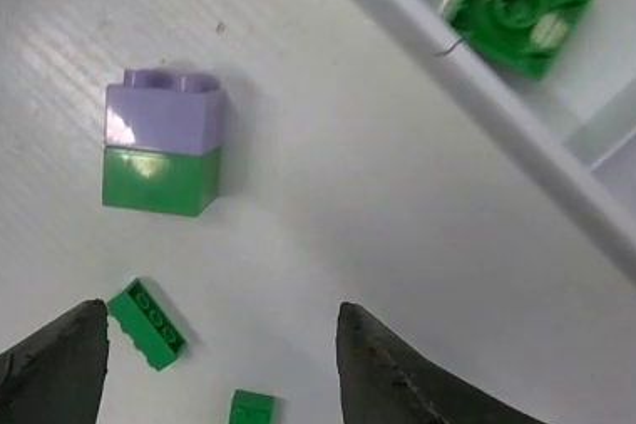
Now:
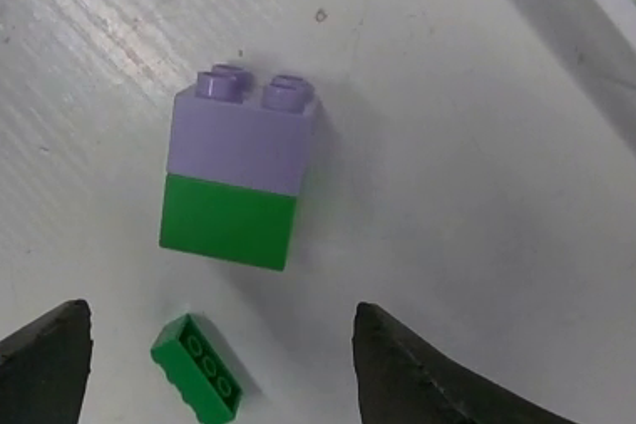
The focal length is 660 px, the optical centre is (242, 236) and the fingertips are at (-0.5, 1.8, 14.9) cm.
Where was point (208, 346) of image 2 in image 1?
[154, 301]
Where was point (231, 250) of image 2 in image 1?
[156, 203]
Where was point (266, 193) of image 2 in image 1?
[181, 155]
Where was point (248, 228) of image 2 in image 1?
[168, 184]
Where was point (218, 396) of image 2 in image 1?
[164, 342]
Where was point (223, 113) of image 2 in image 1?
[145, 97]
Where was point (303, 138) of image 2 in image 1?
[208, 113]
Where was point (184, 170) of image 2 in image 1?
[117, 142]
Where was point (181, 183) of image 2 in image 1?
[115, 153]
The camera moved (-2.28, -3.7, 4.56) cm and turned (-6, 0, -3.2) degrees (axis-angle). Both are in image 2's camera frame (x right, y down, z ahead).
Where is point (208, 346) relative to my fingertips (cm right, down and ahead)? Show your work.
In image 1: (154, 301)
Lens distortion: small
With the camera's turn undone = (154, 301) rotated by (6, 0, 3.2) degrees = (153, 227)
Parallax in y = 227 − 346 = -119 px
Pixels from centre = 227 − 236 = -9 px
Depth = (focal length × move down − pixels from centre × move ahead) / parallax = (660 × (-3.7) − (-9) × 4.56) / (-119) = (-2442 − (-41.04)) / (-119) = -2400.96 / (-119) = 20.2 cm
Right of the camera = (x − centre x) × depth / focal length = (208 − 242) × 20.2 / 660 = -1.0 cm
Down from the camera = (y − centre y) × depth / focal length = (346 − 236) × 20.2 / 660 = 3.4 cm
Offset = (right, down, depth) − fingertips = (-1.0, 3.4, 20.2) − (-0.5, 1.8, 14.9) = (-0.5, 1.6, 5.3) cm
Between the fingers? no
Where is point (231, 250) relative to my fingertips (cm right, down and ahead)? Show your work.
In image 1: (156, 203)
Lens distortion: small
With the camera's turn undone = (156, 203) rotated by (6, 0, 3.2) degrees = (159, 128)
Parallax in y = 128 − 250 = -122 px
Pixels from centre = 128 − 236 = -108 px
Depth = (focal length × move down − pixels from centre × move ahead) / parallax = (660 × (-3.7) − (-108) × 4.56) / (-122) = (-2442 − (-492.48)) / (-122) = -1949.52 / (-122) = 16.0 cm
Right of the camera = (x − centre x) × depth / focal length = (231 − 242) × 16.0 / 660 = -0.3 cm
Down from the camera = (y − centre y) × depth / focal length = (250 − 236) × 16.0 / 660 = 0.3 cm
Offset = (right, down, depth) − fingertips = (-0.3, 0.3, 16.0) − (-0.5, 1.8, 14.9) = (0.2, -1.5, 1.1) cm
Between the fingers? no
